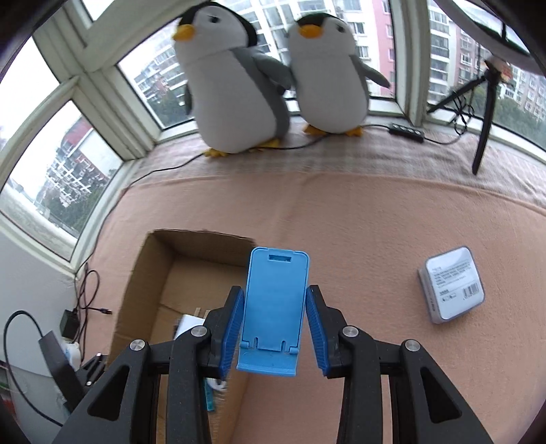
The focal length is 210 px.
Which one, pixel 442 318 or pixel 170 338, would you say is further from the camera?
pixel 170 338

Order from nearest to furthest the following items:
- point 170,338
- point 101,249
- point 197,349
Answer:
point 197,349
point 170,338
point 101,249

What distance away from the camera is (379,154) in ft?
0.942

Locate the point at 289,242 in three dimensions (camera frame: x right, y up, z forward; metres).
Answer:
(0.019, -0.007, 0.256)

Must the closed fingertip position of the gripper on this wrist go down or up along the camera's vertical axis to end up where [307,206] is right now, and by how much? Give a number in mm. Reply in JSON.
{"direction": "up", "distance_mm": 77}

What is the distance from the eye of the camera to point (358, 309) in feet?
0.645

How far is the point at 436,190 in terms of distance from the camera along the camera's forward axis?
0.228m

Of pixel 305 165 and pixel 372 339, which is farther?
pixel 305 165

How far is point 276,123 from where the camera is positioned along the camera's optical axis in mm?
321

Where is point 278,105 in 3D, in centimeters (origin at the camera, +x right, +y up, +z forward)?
(0.7, 21.9, 30.5)

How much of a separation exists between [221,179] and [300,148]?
0.147 metres

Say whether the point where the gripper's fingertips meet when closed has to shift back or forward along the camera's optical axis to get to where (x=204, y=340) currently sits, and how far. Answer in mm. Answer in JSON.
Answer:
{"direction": "back", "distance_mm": 58}

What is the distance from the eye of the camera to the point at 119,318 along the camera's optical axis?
0.200m

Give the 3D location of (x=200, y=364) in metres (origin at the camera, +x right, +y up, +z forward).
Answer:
(-0.026, -0.046, 0.063)

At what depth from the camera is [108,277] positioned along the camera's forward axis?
13.04 inches

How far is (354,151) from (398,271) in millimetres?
204

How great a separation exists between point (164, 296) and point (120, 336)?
0.090 meters

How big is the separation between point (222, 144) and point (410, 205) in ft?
1.065

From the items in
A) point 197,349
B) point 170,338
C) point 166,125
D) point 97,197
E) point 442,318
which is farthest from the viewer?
point 166,125

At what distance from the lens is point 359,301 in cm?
20.0

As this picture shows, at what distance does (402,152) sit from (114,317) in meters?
0.569

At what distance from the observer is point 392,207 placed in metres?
0.238

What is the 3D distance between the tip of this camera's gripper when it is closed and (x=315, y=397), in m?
0.135

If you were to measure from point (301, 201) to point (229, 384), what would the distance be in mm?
231

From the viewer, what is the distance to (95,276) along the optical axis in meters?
0.347

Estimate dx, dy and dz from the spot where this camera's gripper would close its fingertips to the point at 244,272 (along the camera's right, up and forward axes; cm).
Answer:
(-3.6, -0.6, 11.7)

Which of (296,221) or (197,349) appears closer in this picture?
(197,349)
